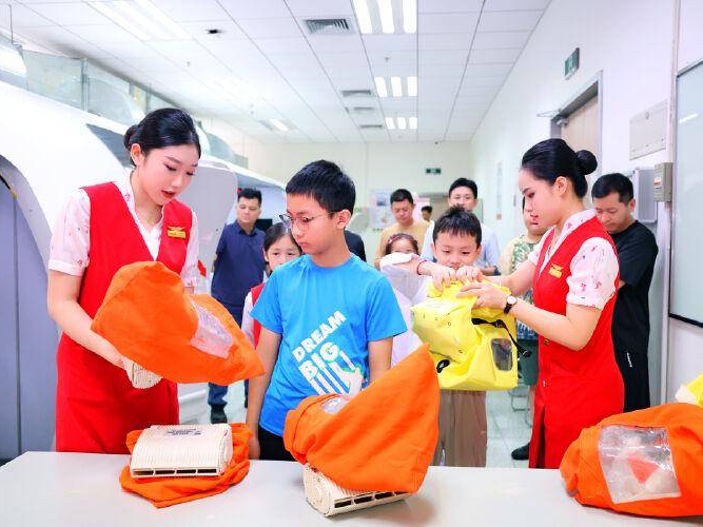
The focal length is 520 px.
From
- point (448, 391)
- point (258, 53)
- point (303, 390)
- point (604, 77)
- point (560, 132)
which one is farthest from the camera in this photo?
point (258, 53)

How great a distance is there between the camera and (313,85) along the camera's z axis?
7006 millimetres

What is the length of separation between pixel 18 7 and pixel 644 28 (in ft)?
16.4

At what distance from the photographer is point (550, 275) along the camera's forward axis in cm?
153

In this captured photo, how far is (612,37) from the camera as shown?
301cm

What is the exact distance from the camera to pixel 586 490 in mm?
1009

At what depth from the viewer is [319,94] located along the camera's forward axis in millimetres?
7443

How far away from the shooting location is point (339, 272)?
1444 mm

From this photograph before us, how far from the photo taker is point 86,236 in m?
1.43

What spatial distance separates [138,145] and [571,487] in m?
1.40

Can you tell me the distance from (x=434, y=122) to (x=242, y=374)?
8.81 m

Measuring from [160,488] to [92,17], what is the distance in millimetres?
5128

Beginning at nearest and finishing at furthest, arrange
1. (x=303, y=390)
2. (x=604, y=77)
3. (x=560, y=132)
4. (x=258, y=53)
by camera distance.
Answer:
(x=303, y=390) → (x=604, y=77) → (x=560, y=132) → (x=258, y=53)

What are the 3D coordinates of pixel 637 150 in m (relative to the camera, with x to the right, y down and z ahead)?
(1.47, -0.58, 2.68)

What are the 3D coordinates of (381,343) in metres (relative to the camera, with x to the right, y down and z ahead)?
(0.08, 0.21, 1.41)

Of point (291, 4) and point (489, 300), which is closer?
point (489, 300)

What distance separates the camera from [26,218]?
2325 millimetres

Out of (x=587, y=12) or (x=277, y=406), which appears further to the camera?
(x=587, y=12)

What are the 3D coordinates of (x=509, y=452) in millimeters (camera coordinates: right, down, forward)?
(951, 1137, 3146)

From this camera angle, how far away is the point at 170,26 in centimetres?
507

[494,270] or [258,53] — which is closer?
[494,270]

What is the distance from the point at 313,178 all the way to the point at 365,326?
1.38 feet

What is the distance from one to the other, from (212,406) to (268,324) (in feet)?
8.16
